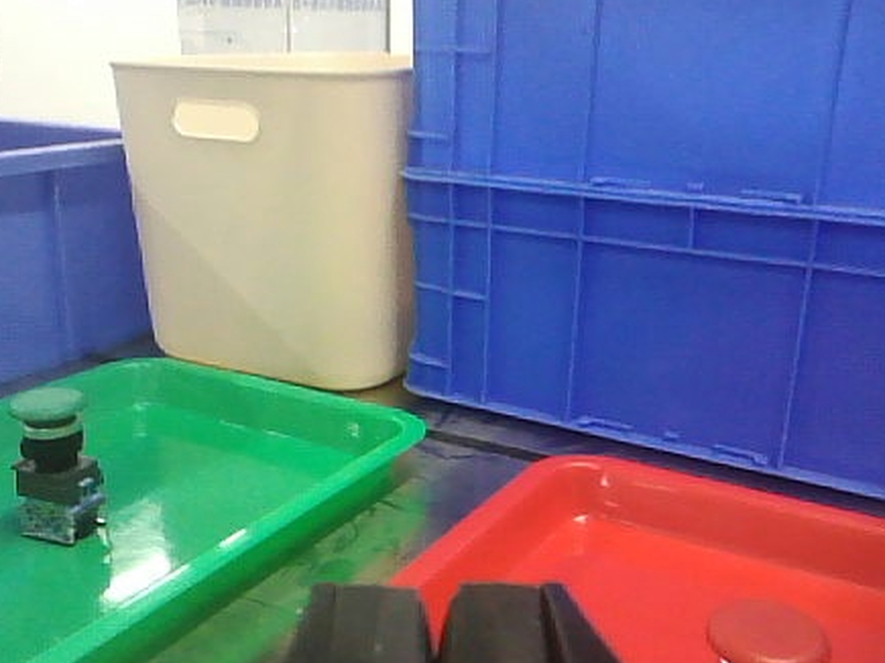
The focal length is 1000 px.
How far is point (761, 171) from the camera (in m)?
0.56
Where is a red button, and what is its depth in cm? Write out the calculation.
Position in the image: (763, 637)
Edge pixels: (709, 641), (827, 641)
Apparent span = 827 - 709 = 118 px
Physical span ≈ 3.6 cm
Depth = focal length × physical span / apparent span = 1000 × 3.6 / 118 = 30.5 cm
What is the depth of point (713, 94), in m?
0.56
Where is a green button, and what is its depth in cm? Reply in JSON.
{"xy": [41, 407], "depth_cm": 50.5}
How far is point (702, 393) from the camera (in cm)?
61.6
